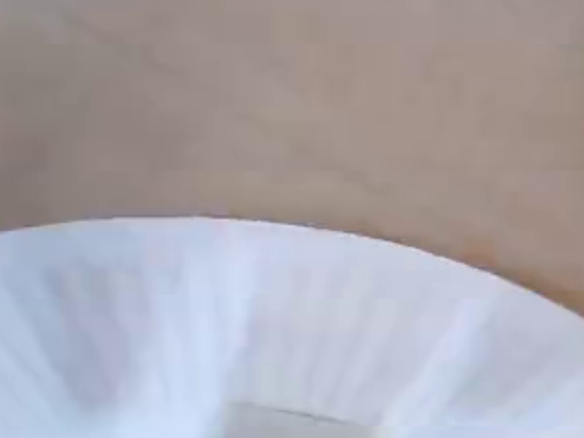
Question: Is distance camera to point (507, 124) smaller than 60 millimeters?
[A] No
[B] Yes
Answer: A

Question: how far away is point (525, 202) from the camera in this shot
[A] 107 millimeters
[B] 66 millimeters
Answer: A

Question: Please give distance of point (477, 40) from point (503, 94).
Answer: 9 millimeters

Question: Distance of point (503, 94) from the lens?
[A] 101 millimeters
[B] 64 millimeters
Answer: A

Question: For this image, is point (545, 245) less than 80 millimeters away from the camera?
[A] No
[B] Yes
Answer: A

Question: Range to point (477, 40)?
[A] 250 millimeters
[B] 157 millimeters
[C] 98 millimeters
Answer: C

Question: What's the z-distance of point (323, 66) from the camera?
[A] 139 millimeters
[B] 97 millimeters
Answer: B

